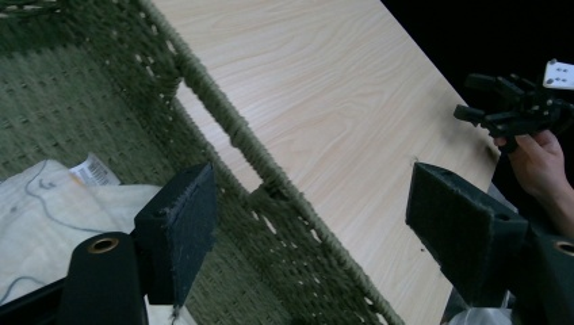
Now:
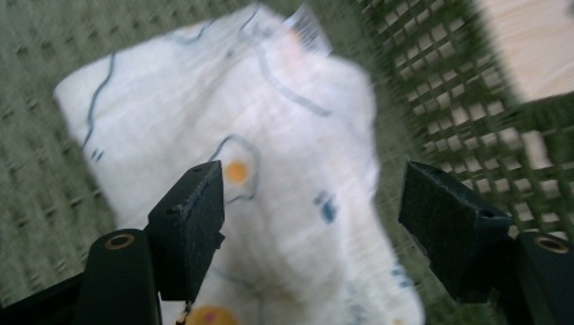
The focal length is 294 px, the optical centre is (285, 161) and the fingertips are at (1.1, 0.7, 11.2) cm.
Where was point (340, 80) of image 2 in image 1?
[136, 200]
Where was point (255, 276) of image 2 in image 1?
out of view
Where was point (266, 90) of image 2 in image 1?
[51, 231]
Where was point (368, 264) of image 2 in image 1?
out of view
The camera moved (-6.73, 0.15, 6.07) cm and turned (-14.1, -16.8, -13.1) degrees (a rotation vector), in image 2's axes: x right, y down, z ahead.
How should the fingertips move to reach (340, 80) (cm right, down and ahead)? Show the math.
Same point in image 1: (136, 200)
Lens distortion: small
With the camera's turn undone = (136, 200) rotated by (14.1, 16.8, 13.1) degrees = (235, 105)
Disparity in x = 235 - 340 = -105 px
Pixels from centre = 235 - 285 = -50 px
Depth = (focal length * move right - pixels from centre * move ahead) / disparity = (294 * (-6.73) - (-50) * 6.07) / (-105) = (-1978.62 - (-303.5)) / (-105) = -1675.12 / (-105) = 16.0 cm
Right of the camera = (x - centre x) * depth / focal length = (340 - 285) * 16.0 / 294 = 3.0 cm
Down from the camera = (y - centre y) * depth / focal length = (80 - 161) * 16.0 / 294 = -4.4 cm
Offset = (right, down, depth) - fingertips = (3.0, -4.4, 16.0) - (1.1, 0.7, 11.2) = (1.9, -5.1, 4.8) cm
Between the fingers? no
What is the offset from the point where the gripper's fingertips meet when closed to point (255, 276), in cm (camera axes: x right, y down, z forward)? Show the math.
Same point in image 1: out of view, so can't triangulate
Depth: about 12.8 cm
Right of the camera = (x - centre x) * depth / focal length = (255 - 285) * 12.8 / 294 = -1.3 cm
Down from the camera = (y - centre y) * depth / focal length = (276 - 161) * 12.8 / 294 = 5.0 cm
Offset = (right, down, depth) - fingertips = (-1.3, 5.0, 12.8) - (1.1, 0.7, 11.2) = (-2.4, 4.3, 1.6) cm
Between the fingers? no
